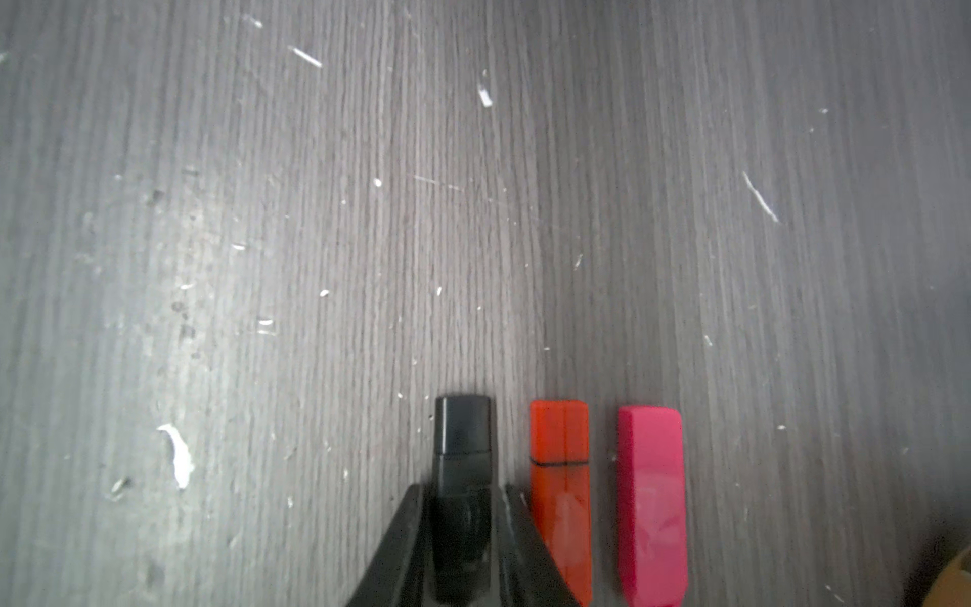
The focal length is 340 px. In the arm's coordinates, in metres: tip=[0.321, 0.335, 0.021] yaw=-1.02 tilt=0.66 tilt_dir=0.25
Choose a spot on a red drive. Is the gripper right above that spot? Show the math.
Red drive: pixel (652, 536)
Going straight down, the gripper lands at: (469, 500)
Offset right in the image: about 0.056 m
Offset up in the image: about -0.012 m
Image right, in the arm's axes = (cos(yaw), sin(yaw)) = (cos(-1.02), sin(-1.02)) = (0.523, -0.852)
Image up, in the arm's axes = (-sin(yaw), cos(yaw)) = (0.852, 0.523)
Move = offset right * image right + offset up * image up = 0.056 * (0.523, -0.852) + (-0.012) * (0.852, 0.523) = (0.019, -0.054) m
Goal = tip + move = (0.321, 0.335) + (0.019, -0.054) = (0.340, 0.281) m
Distance to move = sqrt(0.019^2 + (-0.054)^2) = 0.057 m
Lined up (within 0.02 m)? 0.057 >= 0.02, so no
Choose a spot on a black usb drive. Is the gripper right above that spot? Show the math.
Black usb drive: pixel (463, 412)
Going straight down, the gripper lands at: (469, 500)
Offset right in the image: about -0.003 m
Offset up in the image: about 0.023 m
Image right, in the arm's axes = (cos(yaw), sin(yaw)) = (cos(-1.02), sin(-1.02)) = (0.523, -0.852)
Image up, in the arm's axes = (-sin(yaw), cos(yaw)) = (0.852, 0.523)
Move = offset right * image right + offset up * image up = -0.003 * (0.523, -0.852) + 0.023 * (0.852, 0.523) = (0.018, 0.015) m
Goal = tip + move = (0.321, 0.335) + (0.018, 0.015) = (0.339, 0.350) m
Distance to move = sqrt(0.018^2 + 0.015^2) = 0.023 m
Lined up (within 0.02 m)? 0.023 >= 0.02, so no
